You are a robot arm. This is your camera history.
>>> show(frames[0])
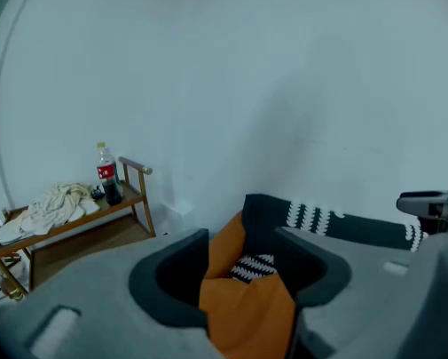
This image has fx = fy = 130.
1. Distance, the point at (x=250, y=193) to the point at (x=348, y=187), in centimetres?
About 44.6 centimeters
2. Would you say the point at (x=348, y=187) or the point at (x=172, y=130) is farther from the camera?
The point at (x=172, y=130)
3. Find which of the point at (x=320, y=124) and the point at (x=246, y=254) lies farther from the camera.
The point at (x=246, y=254)
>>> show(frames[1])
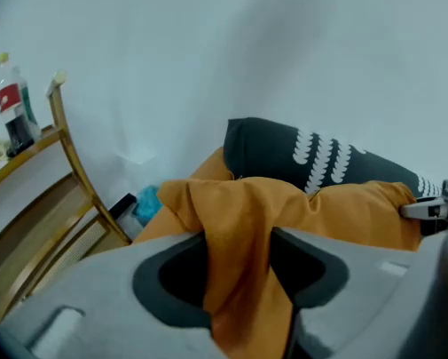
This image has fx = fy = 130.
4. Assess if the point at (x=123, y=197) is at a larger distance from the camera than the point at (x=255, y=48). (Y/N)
Y
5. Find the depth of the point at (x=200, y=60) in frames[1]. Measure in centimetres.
About 33.1 centimeters
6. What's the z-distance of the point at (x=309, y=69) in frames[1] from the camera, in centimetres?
About 24.9 centimeters
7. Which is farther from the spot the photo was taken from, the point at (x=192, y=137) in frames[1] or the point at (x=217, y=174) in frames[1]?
The point at (x=192, y=137) in frames[1]
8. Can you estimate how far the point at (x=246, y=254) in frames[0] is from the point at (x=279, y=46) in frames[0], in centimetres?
About 94.5 centimeters
